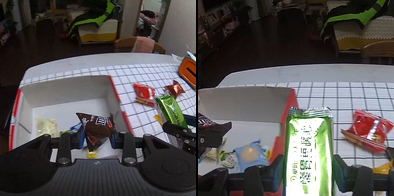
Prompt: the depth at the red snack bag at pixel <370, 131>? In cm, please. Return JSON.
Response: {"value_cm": 33.8}

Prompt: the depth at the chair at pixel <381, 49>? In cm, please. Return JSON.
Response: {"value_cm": 69.5}

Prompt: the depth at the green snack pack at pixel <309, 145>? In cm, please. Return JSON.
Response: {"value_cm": 14.1}

